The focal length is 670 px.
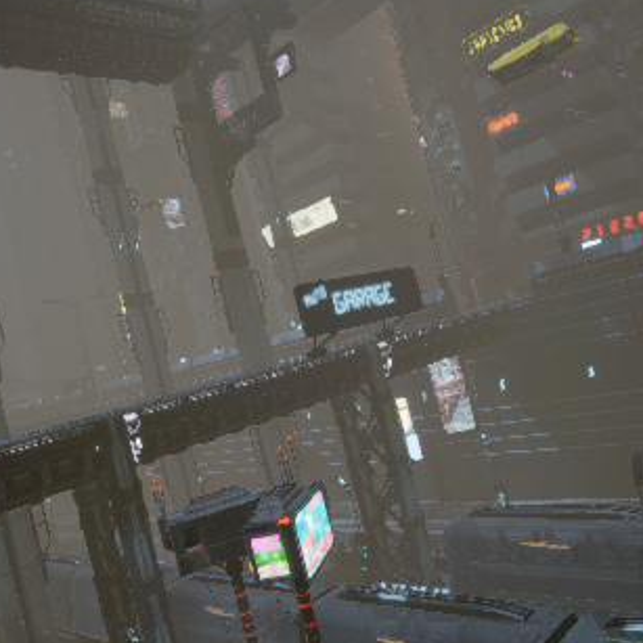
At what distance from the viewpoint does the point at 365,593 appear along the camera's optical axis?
20.1 m

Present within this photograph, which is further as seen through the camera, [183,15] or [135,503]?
[183,15]

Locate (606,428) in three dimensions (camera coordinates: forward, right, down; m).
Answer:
(37.95, 15.92, 5.95)

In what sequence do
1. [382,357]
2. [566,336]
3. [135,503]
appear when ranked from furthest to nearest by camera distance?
[566,336] → [382,357] → [135,503]

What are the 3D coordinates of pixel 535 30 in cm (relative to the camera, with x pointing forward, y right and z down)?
(4698, 1493, -2046)

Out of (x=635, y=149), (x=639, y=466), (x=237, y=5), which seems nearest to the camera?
(x=639, y=466)

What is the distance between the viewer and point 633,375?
36643 millimetres

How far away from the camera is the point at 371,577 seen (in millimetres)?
34753

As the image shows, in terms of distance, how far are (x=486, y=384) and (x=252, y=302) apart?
15.8m

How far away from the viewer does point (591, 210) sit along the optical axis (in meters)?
46.3

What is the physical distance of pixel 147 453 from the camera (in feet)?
73.9

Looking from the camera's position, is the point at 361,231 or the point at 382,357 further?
the point at 361,231

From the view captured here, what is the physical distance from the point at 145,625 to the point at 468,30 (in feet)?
151

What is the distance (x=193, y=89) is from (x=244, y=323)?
47.6 feet

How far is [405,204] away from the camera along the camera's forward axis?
70118mm

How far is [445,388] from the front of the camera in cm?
4504

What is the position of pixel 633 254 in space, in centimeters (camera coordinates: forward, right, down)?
(3588, 1655, -360)

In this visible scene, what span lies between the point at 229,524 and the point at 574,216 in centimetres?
3855

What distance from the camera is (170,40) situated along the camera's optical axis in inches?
1304

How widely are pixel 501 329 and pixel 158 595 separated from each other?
25.8m

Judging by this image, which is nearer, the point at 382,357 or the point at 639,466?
the point at 639,466

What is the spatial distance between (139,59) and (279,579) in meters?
26.8

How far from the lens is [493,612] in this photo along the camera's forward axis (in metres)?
17.1
